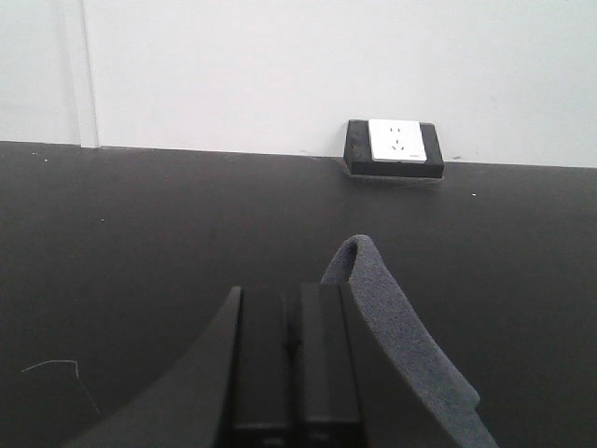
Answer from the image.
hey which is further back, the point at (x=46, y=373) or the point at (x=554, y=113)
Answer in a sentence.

Ranking the point at (x=46, y=373) and the point at (x=554, y=113) by depth, the farther comes out as the point at (x=554, y=113).

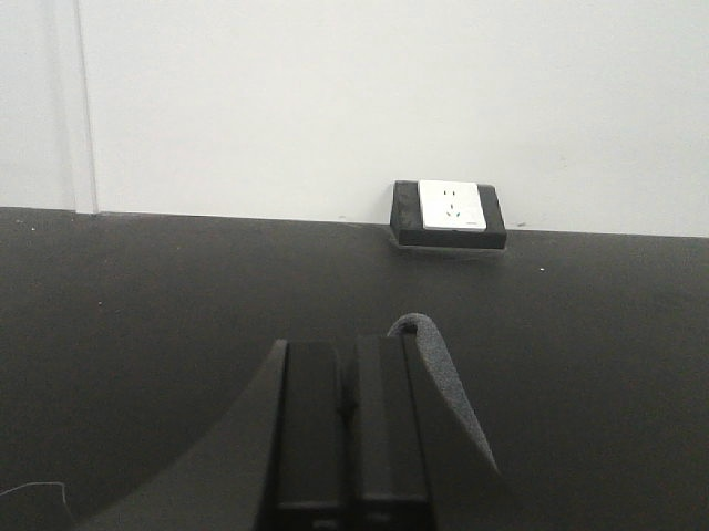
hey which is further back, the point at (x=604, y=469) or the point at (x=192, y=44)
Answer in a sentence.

Ranking the point at (x=604, y=469) and the point at (x=192, y=44) by depth, the farther comes out as the point at (x=192, y=44).

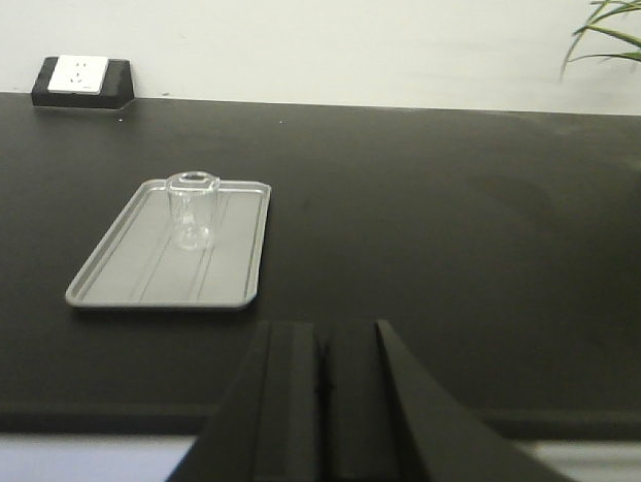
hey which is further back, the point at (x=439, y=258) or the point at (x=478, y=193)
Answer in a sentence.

Ranking the point at (x=439, y=258) and the point at (x=478, y=193) by depth, the farther comes out as the point at (x=478, y=193).

